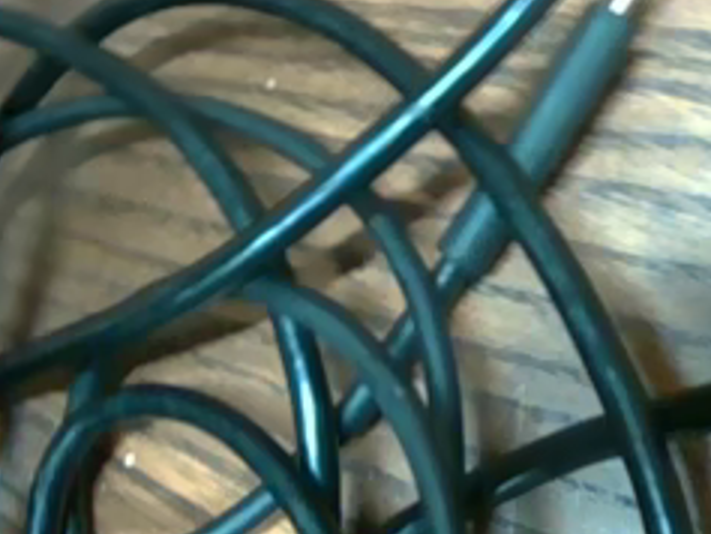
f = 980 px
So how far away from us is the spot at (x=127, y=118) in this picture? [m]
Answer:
0.156 m
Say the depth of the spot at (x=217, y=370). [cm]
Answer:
14.0 cm
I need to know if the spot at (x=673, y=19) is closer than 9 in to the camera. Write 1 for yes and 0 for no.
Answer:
1
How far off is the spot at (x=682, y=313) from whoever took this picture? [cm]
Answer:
11.0 cm
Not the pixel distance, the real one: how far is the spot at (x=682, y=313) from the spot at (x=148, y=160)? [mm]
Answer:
84 mm
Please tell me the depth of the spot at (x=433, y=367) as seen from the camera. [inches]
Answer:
4.5 in
